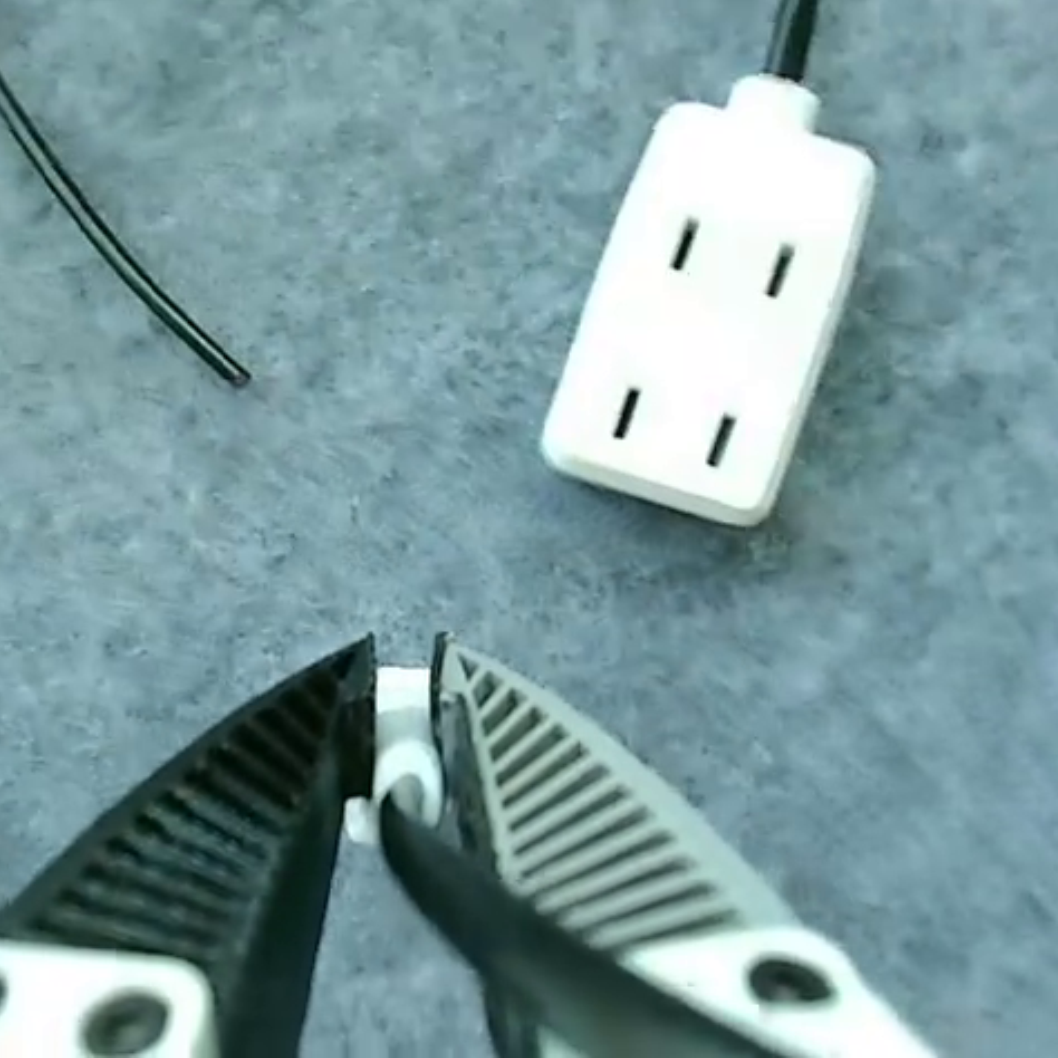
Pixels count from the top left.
How big is the white outlet block near (706,311) along its longest side?
5.6 cm

Looking at the picture, what's the actual width of the white outlet block near (706,311)?
2.9 cm

What depth does the camera see the white outlet block near (706,311) at?
12.4 cm

